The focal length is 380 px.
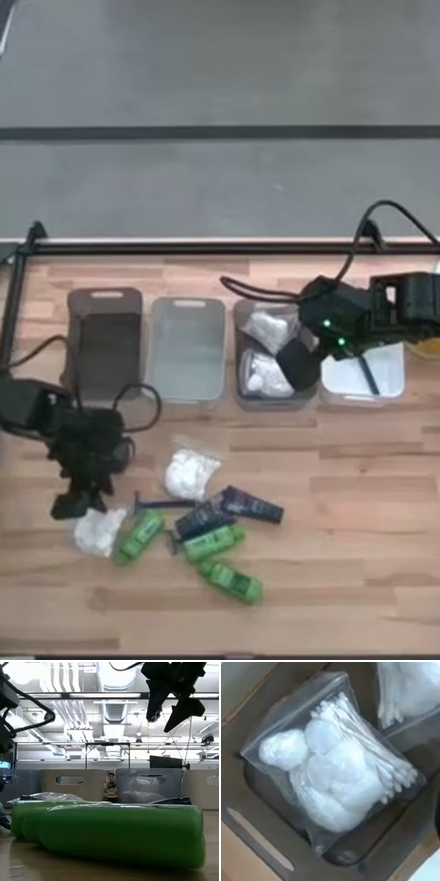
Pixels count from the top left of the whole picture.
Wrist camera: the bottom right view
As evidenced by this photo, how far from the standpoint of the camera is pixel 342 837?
10.97 inches

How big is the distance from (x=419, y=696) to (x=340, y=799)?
0.085 m

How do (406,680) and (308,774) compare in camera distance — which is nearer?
(406,680)

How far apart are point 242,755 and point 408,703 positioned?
124mm

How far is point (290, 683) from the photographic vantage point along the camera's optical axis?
29.6cm

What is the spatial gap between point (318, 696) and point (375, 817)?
0.317 ft

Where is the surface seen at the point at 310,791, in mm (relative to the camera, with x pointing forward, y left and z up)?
(272, 15, -14)

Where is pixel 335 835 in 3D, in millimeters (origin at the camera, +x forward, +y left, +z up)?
(277, -3, -45)

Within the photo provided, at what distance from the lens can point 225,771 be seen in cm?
26.3

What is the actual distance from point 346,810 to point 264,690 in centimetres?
10.9

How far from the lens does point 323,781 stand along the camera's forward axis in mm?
267

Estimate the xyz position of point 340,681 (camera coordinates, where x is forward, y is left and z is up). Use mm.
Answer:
(283, -7, 67)

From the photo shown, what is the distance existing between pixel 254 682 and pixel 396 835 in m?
0.154

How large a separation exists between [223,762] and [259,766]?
1.05 inches

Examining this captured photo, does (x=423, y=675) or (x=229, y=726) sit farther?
(x=229, y=726)

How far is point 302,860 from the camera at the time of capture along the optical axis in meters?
0.292

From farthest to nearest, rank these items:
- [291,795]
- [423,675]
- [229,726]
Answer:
[291,795]
[229,726]
[423,675]

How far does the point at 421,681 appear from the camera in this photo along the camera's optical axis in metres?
0.237

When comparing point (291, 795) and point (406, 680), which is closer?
point (406, 680)

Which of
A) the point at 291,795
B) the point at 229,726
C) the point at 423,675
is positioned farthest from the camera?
the point at 291,795

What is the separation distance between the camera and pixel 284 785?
285 mm

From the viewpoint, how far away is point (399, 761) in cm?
27.4

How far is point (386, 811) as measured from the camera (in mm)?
287
